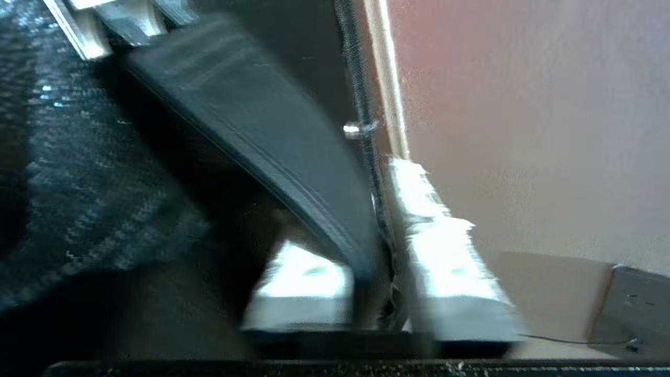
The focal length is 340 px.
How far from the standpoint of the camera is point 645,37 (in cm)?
26.9

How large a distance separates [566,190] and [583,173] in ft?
0.094

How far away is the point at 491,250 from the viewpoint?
487 millimetres

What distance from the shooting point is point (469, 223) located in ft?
1.570

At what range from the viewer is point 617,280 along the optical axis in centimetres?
40.9

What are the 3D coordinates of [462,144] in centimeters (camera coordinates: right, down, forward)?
(15.4, -5.8, 41.0)

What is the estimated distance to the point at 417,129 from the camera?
1.414 ft

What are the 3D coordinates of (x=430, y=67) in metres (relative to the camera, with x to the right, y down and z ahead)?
(0.105, -0.139, 0.374)

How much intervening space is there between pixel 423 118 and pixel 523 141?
0.115m

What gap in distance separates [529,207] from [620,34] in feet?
0.669

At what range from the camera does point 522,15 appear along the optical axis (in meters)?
0.302

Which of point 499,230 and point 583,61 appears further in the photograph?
point 499,230

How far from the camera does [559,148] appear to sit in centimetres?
35.4

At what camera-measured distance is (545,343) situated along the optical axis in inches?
21.48

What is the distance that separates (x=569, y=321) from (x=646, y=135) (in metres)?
0.310

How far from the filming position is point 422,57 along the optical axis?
372 millimetres

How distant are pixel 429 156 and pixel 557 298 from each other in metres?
0.279

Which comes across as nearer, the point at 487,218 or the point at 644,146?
the point at 644,146

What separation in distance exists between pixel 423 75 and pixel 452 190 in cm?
16.4

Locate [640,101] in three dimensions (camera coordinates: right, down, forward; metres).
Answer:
(0.271, -0.080, 0.295)

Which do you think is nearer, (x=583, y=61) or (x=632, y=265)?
(x=583, y=61)
